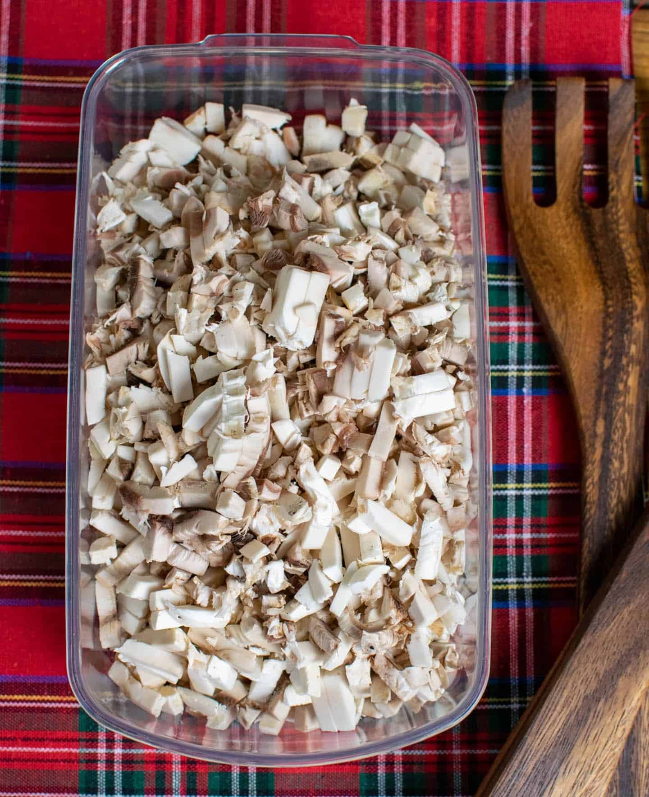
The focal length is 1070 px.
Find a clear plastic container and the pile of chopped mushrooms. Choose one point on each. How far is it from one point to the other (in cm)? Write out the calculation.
Clear plastic container: pixel (290, 91), depth ≈ 32.1 cm
Pile of chopped mushrooms: pixel (278, 420), depth ≈ 28.3 cm
Offset across the image ≈ 9.8 cm
Depth offset = 32.1 - 28.3 = 3.8 cm
Distance = sqrt(offset across the image^2 + depth offset^2) = sqrt(9.8^2 + 3.8^2) = 10.5 cm
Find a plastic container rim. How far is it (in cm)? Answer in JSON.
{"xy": [76, 396], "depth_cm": 29.3}
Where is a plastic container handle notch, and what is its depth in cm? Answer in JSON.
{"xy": [285, 41], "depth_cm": 31.8}
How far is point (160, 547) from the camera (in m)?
0.281
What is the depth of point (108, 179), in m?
0.303
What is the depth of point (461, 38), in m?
0.334
